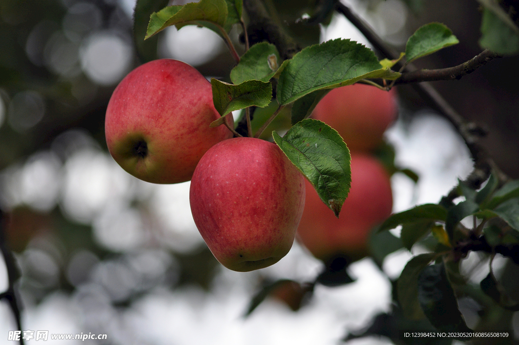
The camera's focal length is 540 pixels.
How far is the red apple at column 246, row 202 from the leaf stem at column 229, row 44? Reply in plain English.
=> From the red apple at column 246, row 202 to the leaf stem at column 229, row 44 it is 4.4 inches.
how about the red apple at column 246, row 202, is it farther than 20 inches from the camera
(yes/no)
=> no
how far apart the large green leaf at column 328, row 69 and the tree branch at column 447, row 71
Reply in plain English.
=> The large green leaf at column 328, row 69 and the tree branch at column 447, row 71 are 2.6 inches apart.
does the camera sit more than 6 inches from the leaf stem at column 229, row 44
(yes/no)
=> yes
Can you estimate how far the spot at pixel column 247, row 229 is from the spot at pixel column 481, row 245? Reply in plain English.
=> The distance separating the spot at pixel column 481, row 245 and the spot at pixel column 247, row 229 is roughly 7.4 inches.
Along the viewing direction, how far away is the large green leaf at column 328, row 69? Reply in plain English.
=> The distance from the camera to the large green leaf at column 328, row 69 comes out to 12.1 inches.
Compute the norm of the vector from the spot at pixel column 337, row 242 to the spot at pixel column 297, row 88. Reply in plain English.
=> Going straight from the spot at pixel column 337, row 242 to the spot at pixel column 297, row 88 covers 7.7 inches.
